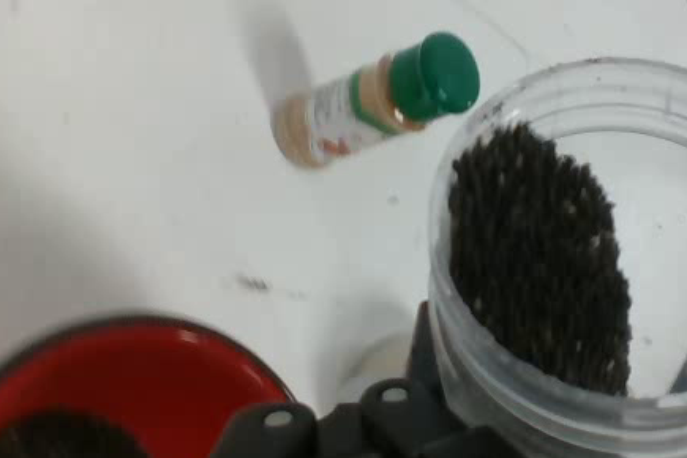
The width of the spice bottle at pixel column 425, row 82 is 0.03 m.
Of the red bowl at pixel column 169, row 379 and the spice bottle at pixel column 425, row 82, the one farther from the camera is the spice bottle.
The camera is separated from the jar at pixel column 667, row 150 by 0.18 m.
